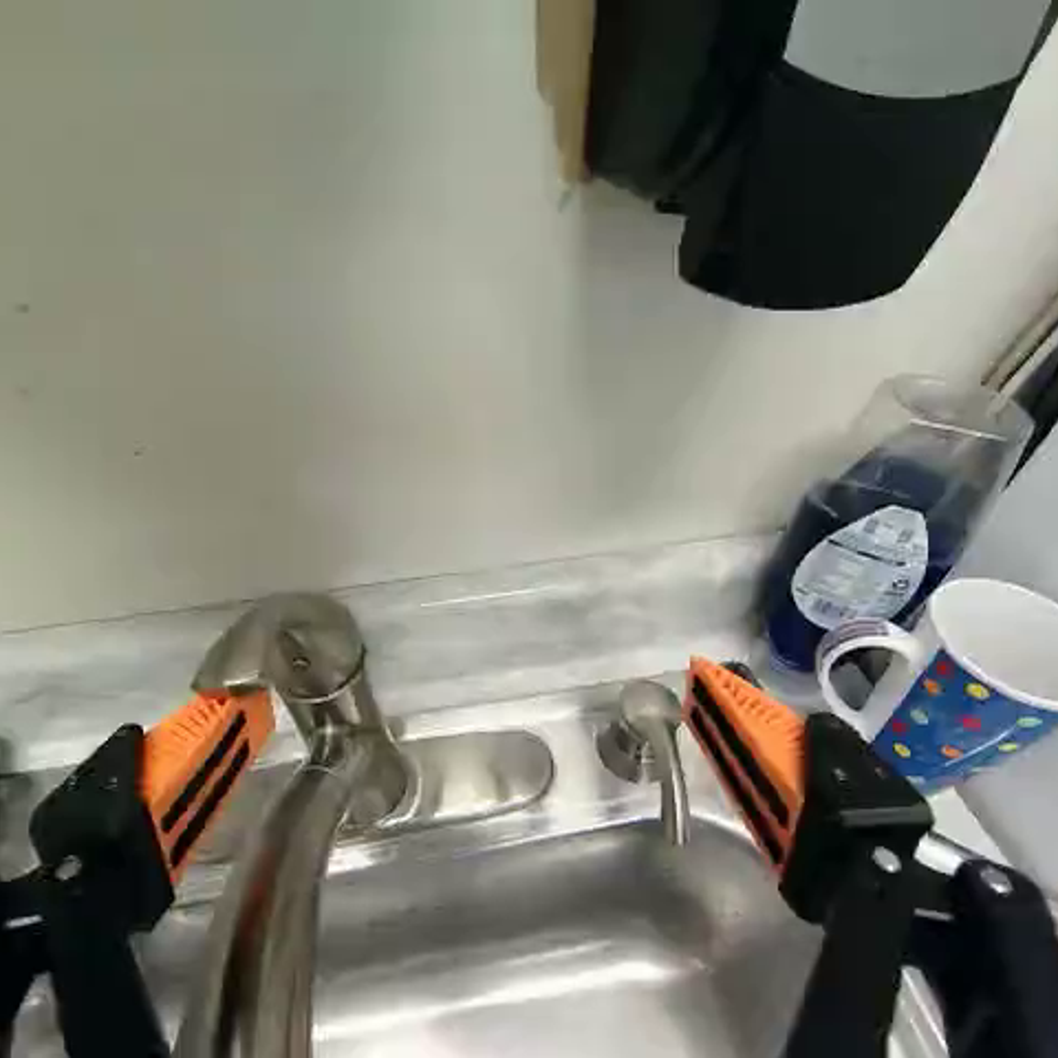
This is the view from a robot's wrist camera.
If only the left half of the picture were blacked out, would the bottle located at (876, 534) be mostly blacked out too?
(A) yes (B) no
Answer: B
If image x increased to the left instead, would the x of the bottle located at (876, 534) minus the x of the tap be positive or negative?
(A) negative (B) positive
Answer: A
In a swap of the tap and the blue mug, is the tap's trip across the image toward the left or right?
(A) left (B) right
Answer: B
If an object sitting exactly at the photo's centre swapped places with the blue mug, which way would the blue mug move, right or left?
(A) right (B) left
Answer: B
